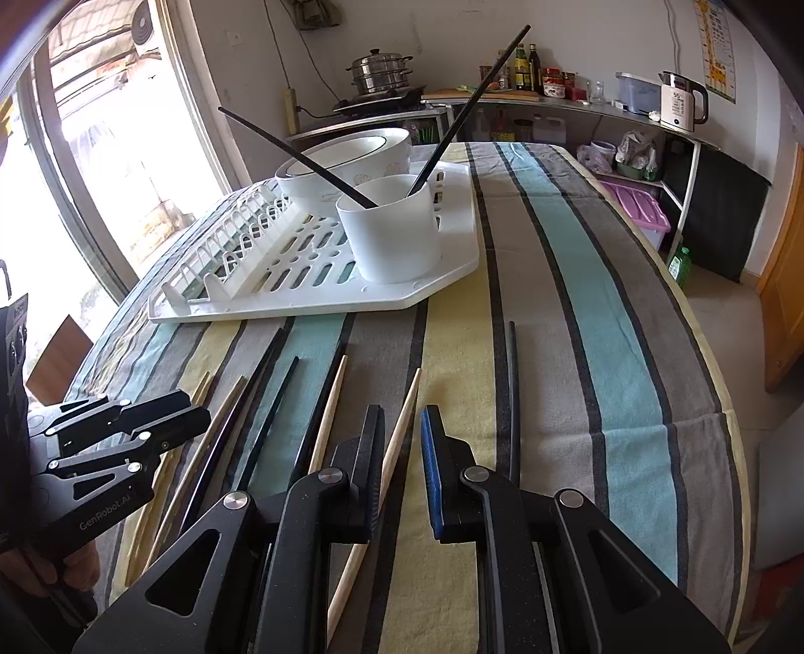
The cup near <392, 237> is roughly 0.060 m across.
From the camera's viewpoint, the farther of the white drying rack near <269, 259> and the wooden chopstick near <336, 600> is the white drying rack.
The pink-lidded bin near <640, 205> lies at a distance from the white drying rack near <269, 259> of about 1.402 m.
